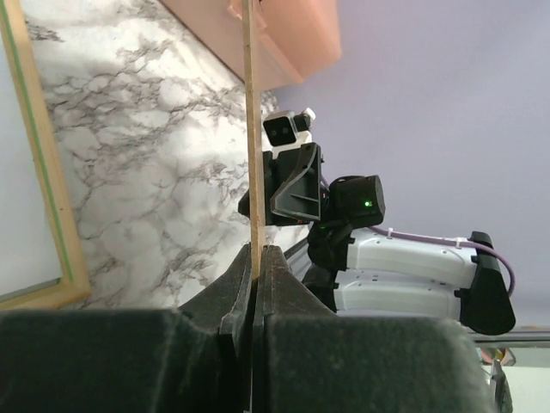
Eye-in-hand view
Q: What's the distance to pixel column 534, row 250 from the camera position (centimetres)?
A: About 71.0 centimetres
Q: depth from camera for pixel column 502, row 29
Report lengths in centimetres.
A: About 65.0 centimetres
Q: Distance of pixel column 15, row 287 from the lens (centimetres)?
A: About 29.9 centimetres
